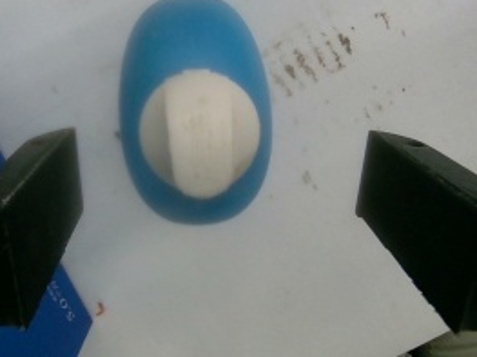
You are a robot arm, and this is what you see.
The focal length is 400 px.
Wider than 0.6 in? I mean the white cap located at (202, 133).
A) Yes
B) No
A
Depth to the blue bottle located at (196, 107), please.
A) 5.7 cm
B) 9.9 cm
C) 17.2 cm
B
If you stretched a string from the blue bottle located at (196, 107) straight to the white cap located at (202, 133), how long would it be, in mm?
7 mm
